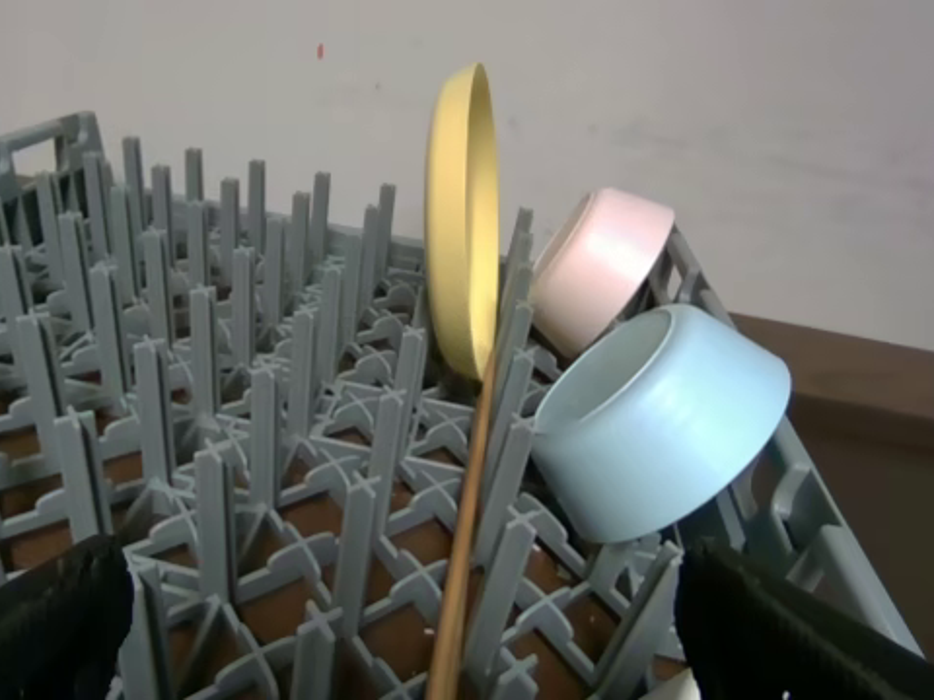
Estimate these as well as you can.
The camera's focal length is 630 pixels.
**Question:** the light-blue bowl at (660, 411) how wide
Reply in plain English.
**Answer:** The span of the light-blue bowl at (660, 411) from edge to edge is 10.3 centimetres.

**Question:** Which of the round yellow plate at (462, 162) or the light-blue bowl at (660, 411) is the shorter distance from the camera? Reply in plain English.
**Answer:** Looking at the round yellow plate at (462, 162) and the light-blue bowl at (660, 411), the camera sits closer to the light-blue bowl.

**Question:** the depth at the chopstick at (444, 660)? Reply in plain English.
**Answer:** Measured from the camera, the chopstick at (444, 660) is 22.4 centimetres away.

